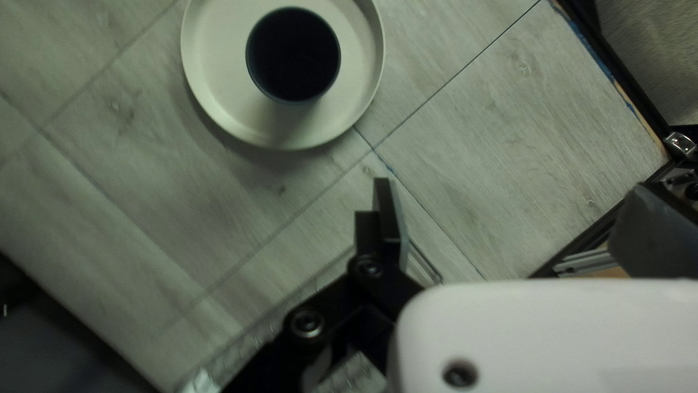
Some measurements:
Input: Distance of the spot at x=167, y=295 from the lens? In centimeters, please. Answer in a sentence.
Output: The image puts the spot at x=167, y=295 at a depth of 55.5 cm.
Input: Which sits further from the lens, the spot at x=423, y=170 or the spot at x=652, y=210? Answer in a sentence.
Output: Between the spot at x=652, y=210 and the spot at x=423, y=170, the one lying at greater depth is the spot at x=423, y=170.
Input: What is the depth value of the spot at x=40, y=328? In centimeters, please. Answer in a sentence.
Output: In camera coordinates, the spot at x=40, y=328 has a depth of 57.1 cm.
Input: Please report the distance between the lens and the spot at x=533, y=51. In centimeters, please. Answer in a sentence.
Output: The camera sees the spot at x=533, y=51 at a depth of 52.8 cm.
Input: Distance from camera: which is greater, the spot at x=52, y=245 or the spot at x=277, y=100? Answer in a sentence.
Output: Out of the spot at x=52, y=245 and the spot at x=277, y=100, the one further from the camera is the spot at x=52, y=245.
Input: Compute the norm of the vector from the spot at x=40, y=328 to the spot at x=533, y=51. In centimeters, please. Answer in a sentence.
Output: The direct distance between the spot at x=40, y=328 and the spot at x=533, y=51 works out to 80.1 cm.
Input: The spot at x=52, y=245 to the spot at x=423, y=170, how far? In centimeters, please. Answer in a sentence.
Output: distance from the spot at x=52, y=245 to the spot at x=423, y=170 is roughly 51.8 cm
